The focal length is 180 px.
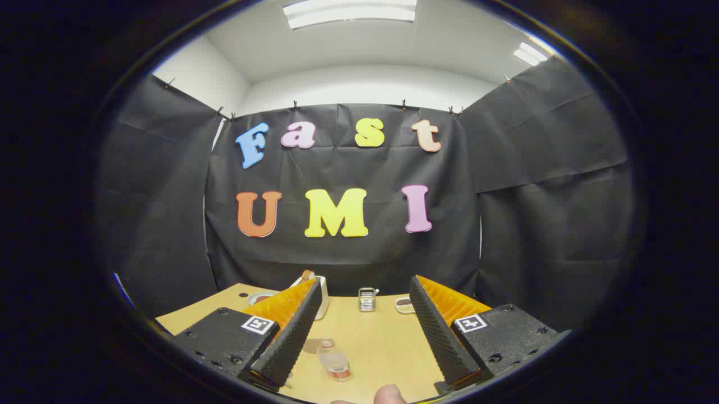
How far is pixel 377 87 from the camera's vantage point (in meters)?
1.380

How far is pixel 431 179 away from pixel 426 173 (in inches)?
2.31

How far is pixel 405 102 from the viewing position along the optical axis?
1298mm

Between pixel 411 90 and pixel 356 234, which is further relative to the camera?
pixel 411 90

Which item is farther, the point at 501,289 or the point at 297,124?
the point at 297,124

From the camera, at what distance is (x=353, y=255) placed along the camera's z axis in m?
0.962

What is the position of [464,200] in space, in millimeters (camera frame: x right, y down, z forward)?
(613, -63, 1021)

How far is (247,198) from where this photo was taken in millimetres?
1029

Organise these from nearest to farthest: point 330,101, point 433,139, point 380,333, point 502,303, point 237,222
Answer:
point 380,333 < point 502,303 < point 237,222 < point 433,139 < point 330,101

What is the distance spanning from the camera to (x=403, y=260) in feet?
3.182

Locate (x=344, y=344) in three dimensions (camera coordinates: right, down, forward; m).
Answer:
(-0.062, 0.480, 0.413)

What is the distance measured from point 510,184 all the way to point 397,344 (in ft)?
3.259

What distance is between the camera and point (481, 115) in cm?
91.6

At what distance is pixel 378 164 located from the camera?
110.5cm

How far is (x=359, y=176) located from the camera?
42.66 inches

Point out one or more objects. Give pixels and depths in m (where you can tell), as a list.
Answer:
- table (381, 341): 0.425 m
- clear cup (335, 364)
- white toaster (321, 292)

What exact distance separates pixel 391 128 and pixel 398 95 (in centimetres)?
57.0

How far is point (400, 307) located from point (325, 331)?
328 millimetres
